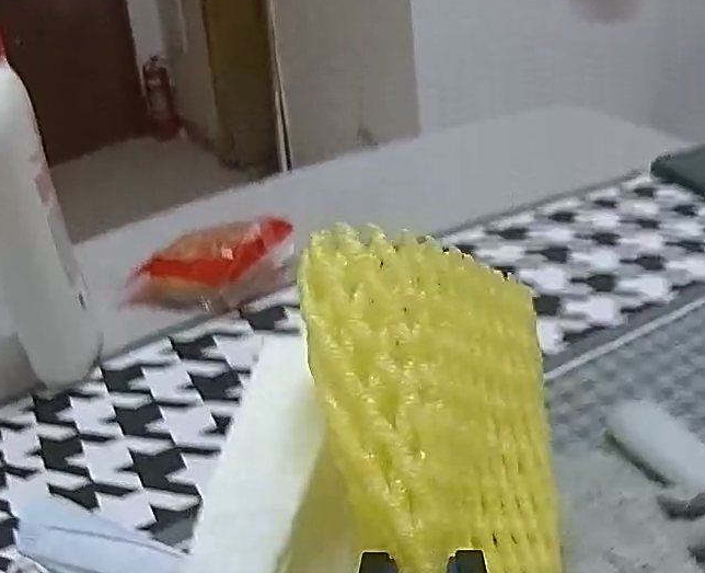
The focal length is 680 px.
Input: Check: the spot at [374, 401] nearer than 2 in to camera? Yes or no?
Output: no
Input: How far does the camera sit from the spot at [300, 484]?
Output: 5.5 in
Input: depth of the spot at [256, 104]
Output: 108.3 in
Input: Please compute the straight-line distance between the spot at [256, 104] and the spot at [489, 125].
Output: 93.1 in
